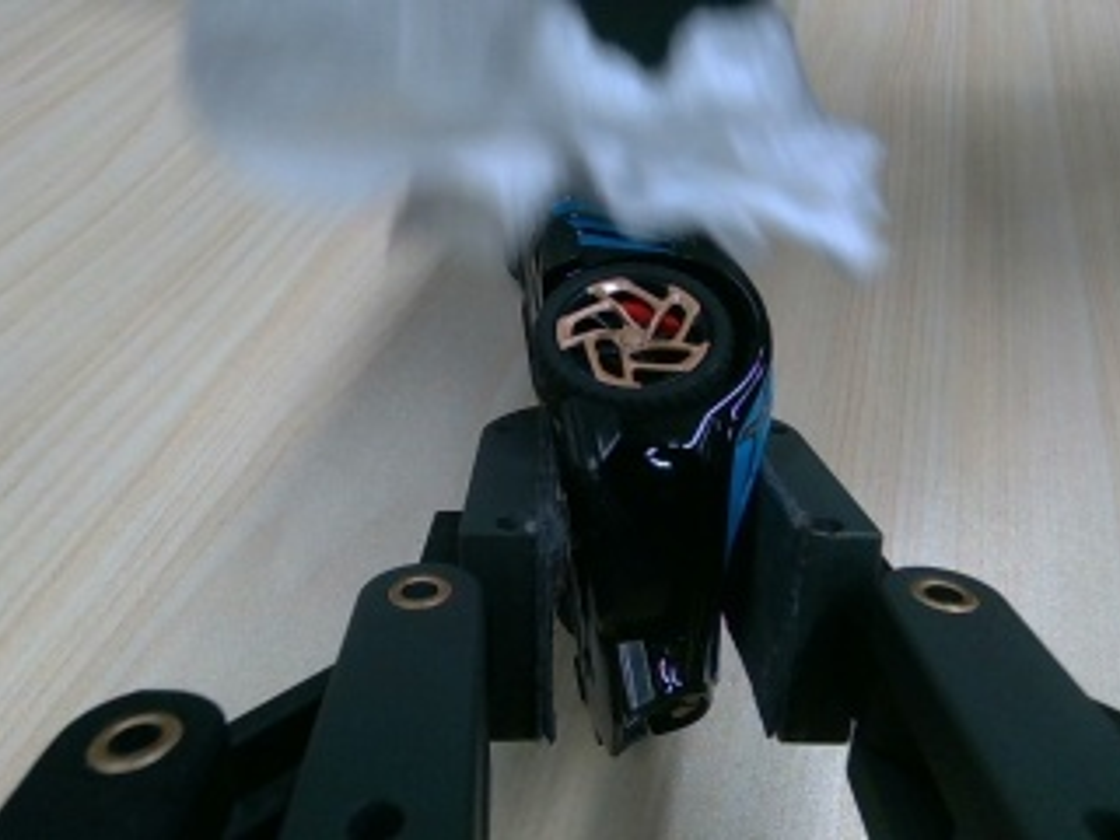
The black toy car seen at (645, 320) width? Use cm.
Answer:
2.0
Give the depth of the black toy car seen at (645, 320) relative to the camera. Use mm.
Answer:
75
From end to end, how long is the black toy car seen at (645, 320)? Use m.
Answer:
0.054
